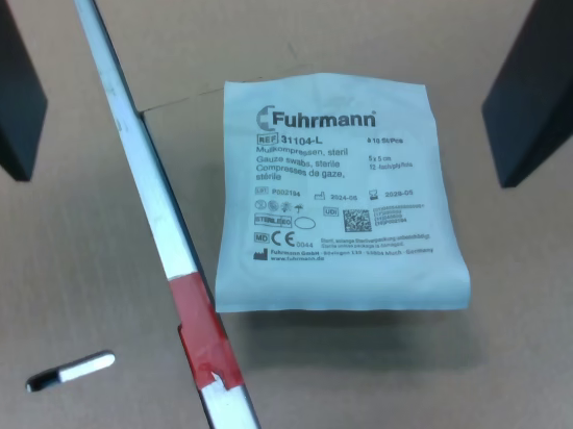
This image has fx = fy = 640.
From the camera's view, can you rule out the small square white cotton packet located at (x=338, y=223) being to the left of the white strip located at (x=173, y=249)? Yes
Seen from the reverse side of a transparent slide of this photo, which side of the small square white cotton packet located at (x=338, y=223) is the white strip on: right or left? Right
